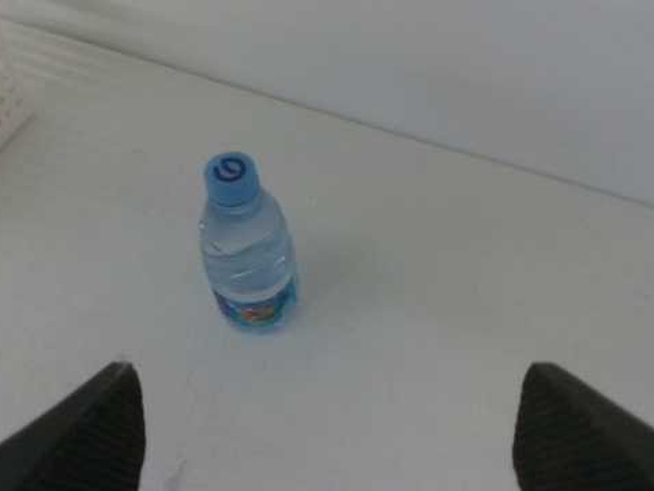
- How far left or right of the fingertips is the bottle? In inches, please.
= left by 1.5
- how far ahead along the gripper direction is the bottle
In inches, please. Digits only.
= 10.6
